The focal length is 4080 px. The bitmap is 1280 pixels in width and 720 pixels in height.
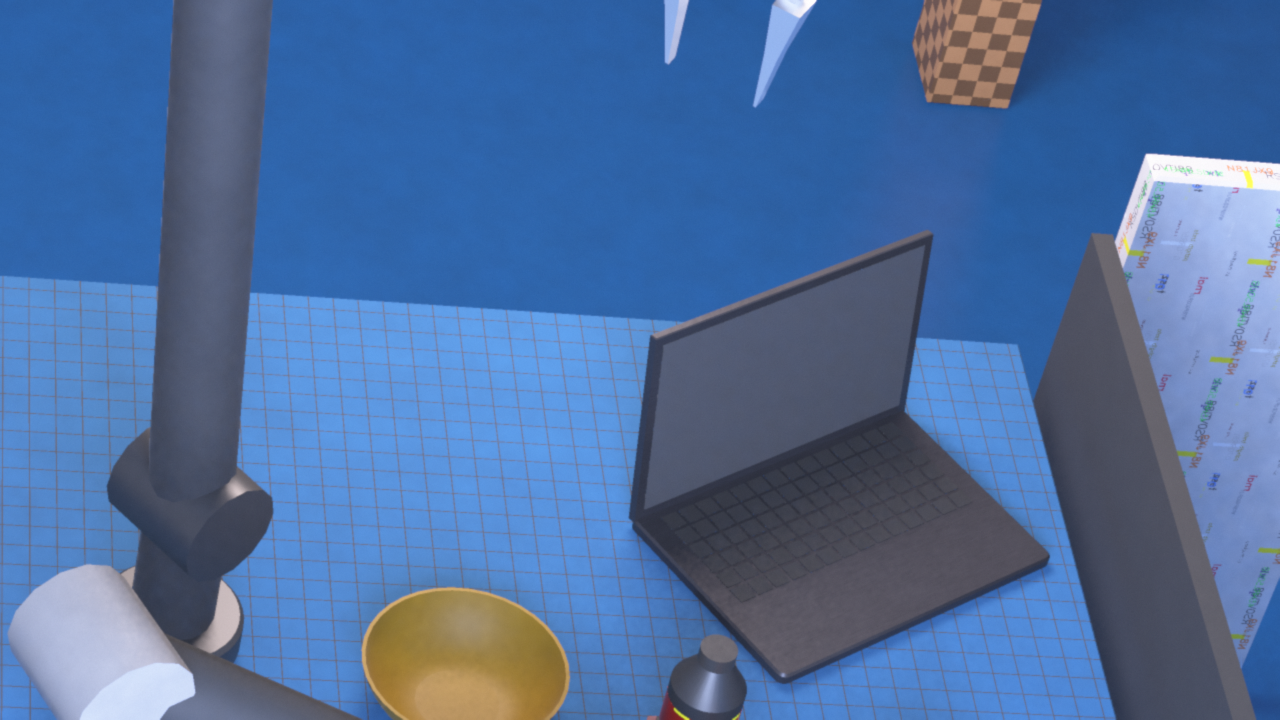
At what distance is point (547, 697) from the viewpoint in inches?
128.06

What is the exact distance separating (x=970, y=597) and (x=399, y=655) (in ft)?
1.67

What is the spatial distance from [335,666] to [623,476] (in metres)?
0.35

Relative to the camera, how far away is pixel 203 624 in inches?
126.56

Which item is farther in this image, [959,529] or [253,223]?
[959,529]

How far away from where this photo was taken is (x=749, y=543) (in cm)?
344.8

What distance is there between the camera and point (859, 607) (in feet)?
11.21

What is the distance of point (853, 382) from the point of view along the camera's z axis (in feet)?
11.62

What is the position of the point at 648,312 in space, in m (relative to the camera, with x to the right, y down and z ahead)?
(0.010, -0.058, 5.003)

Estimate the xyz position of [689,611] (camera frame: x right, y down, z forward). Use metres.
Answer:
(0.041, 0.209, 3.393)

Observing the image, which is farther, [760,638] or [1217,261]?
[1217,261]

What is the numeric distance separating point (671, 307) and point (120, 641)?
93.94 inches

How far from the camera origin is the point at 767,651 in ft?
11.02

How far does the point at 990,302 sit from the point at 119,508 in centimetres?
216.9

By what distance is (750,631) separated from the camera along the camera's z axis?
3372 mm

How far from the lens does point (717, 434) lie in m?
3.46

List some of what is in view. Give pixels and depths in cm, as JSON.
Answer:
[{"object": "laptop", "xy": [813, 469], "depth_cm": 353.1}]

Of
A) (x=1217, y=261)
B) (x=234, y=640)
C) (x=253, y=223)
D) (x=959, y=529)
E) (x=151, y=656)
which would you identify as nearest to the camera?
(x=151, y=656)
